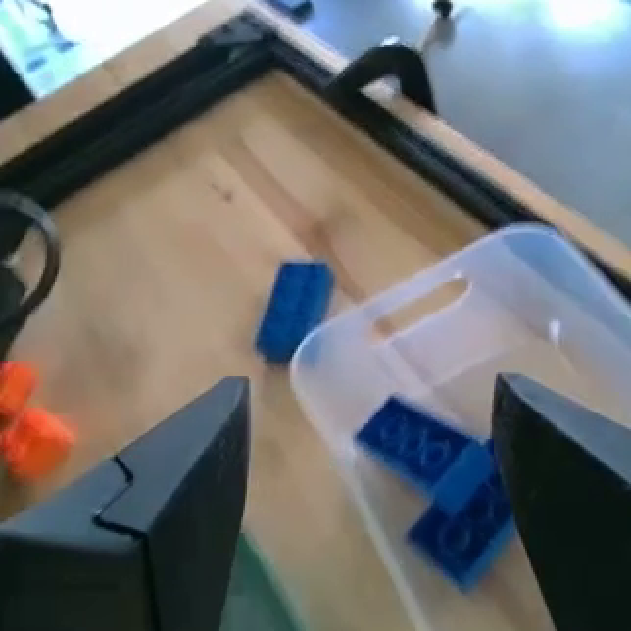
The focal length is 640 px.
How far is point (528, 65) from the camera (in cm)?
182.4
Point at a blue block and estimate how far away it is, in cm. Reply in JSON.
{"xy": [298, 300], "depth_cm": 38.9}
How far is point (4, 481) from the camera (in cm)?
39.1
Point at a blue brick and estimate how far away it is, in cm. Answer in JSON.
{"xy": [459, 541], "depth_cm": 27.6}
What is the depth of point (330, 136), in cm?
50.4
